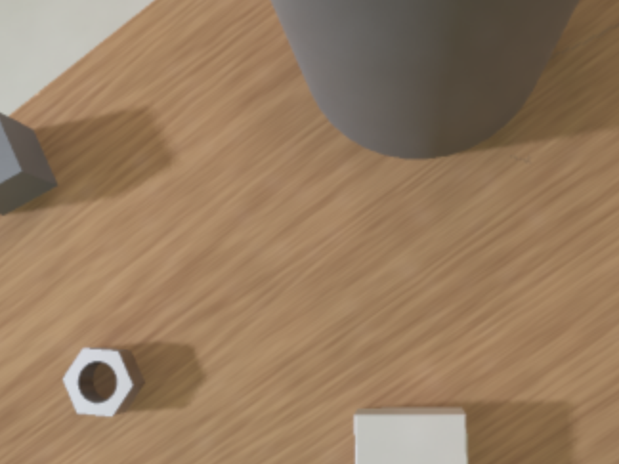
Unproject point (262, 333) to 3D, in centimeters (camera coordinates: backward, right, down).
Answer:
(-20.6, -1.4, 3.1)

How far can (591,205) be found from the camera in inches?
7.78

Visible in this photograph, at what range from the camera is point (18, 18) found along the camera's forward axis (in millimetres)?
702

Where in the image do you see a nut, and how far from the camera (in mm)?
[86,388], 207 mm

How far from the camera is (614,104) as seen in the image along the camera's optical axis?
20.0 centimetres

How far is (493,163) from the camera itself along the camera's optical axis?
0.20m

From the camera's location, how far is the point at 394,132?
18.1 centimetres

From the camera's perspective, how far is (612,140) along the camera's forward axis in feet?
0.65

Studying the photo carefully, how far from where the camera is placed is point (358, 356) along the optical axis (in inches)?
7.92

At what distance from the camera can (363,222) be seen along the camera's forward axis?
8.13 inches
